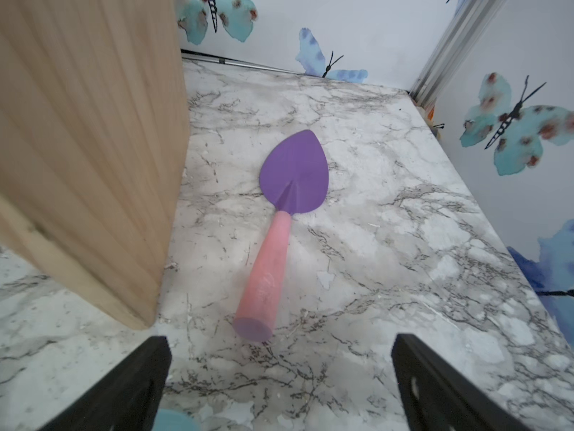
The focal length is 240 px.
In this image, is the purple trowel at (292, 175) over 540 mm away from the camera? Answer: no
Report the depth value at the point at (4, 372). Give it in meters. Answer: Its depth is about 0.131 m.
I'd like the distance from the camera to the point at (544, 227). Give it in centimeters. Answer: Around 30.3 cm.
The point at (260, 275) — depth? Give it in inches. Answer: That's 6.4 in.
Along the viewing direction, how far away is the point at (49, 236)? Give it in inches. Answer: 2.6 in.
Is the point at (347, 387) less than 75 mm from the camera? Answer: no
